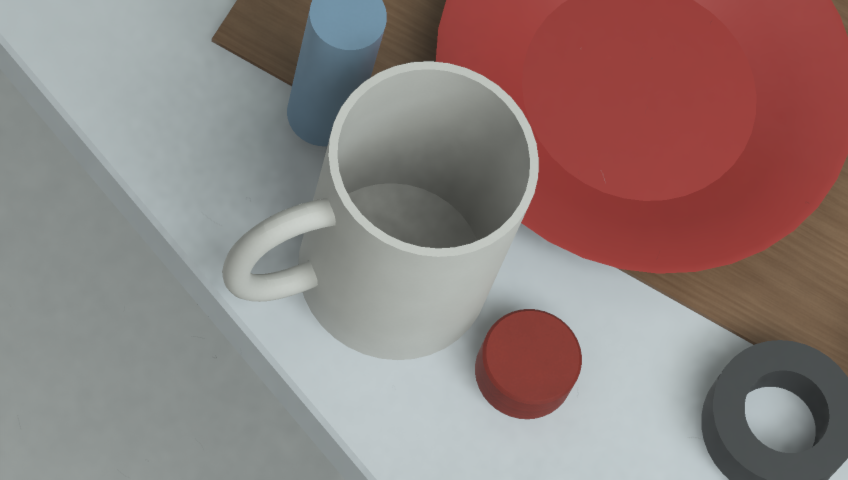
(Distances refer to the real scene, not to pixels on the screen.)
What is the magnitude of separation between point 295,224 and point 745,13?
240 mm

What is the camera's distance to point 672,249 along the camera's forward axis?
106.3 cm

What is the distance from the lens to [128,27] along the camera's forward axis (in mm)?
1087

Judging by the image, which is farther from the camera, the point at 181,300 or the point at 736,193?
the point at 181,300

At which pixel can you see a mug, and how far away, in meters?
(416,188), 1.074 meters

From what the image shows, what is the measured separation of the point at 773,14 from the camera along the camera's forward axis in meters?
1.112

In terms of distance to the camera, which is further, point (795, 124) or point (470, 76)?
point (795, 124)

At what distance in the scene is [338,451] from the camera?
104.4 cm

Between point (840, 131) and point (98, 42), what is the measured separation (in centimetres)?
28.6

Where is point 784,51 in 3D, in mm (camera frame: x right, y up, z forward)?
(141, 74, 1108)

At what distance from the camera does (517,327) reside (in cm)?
104.2

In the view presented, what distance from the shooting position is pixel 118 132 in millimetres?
1070

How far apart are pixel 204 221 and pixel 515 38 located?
0.142 metres

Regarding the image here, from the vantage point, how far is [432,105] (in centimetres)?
100.7

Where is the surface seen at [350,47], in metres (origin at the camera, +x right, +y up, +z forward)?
(-0.026, 0.068, 0.999)

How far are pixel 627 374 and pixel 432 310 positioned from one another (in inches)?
3.82

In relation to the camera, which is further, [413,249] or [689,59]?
[689,59]

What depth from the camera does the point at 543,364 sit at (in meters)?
1.038
